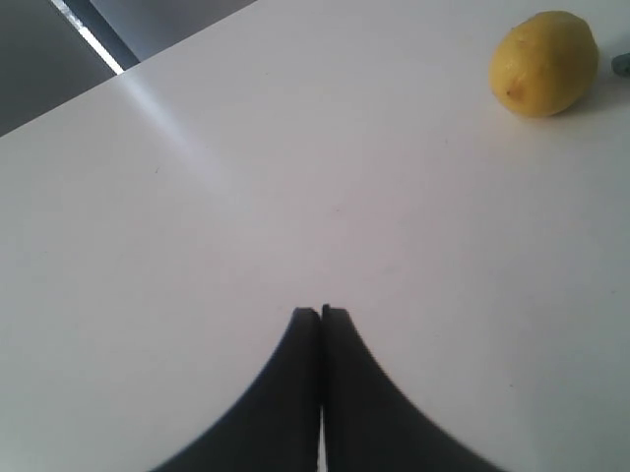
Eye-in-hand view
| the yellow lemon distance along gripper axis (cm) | 18 |
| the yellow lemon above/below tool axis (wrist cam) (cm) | 5 up |
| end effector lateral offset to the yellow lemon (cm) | 12 right |
